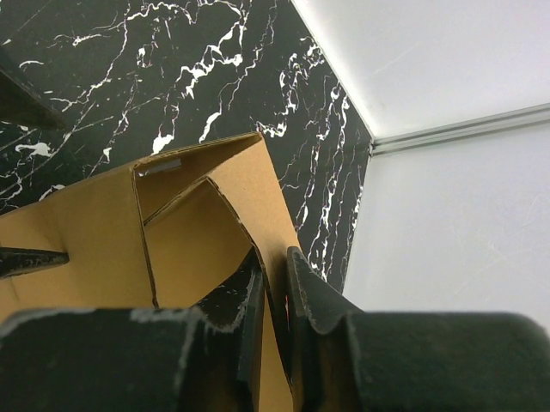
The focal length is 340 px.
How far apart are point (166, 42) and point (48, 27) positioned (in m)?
0.105

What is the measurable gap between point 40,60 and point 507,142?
69.1 cm

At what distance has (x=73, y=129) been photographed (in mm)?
256

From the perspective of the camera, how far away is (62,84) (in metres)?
0.252

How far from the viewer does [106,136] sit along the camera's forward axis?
0.276m

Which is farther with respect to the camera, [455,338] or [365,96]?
[365,96]

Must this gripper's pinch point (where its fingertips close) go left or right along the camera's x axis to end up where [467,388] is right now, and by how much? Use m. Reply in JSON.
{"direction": "right", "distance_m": 0.018}

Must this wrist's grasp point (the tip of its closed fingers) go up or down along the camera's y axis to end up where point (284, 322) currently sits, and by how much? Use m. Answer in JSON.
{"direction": "down", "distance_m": 0.020}

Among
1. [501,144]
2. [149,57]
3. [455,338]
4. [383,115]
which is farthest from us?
[383,115]

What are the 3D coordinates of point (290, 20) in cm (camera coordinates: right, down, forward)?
(1.9, -28.8, 50.7)

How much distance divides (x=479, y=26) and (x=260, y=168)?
539 mm

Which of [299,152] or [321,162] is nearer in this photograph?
[299,152]

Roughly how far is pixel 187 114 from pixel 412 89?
0.469 meters

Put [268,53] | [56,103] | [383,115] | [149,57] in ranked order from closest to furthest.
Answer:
[56,103], [149,57], [268,53], [383,115]

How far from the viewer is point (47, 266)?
0.140 meters

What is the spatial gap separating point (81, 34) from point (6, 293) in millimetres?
201

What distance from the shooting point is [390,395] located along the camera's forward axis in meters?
0.029

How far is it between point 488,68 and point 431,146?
178 millimetres

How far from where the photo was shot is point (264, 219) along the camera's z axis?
134mm

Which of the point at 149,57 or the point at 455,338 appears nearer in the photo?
the point at 455,338

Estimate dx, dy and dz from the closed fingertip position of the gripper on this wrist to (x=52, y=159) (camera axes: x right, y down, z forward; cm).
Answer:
(-16.3, -5.6, 9.4)

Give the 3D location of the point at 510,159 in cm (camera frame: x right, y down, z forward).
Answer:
(40.9, -8.9, 58.6)

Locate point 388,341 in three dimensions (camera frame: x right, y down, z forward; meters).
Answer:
(0.010, 0.013, 0.032)

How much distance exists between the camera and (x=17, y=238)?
0.187m

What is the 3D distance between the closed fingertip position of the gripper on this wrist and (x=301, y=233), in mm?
332

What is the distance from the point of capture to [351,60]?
61.2 cm

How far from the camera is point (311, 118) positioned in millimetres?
528
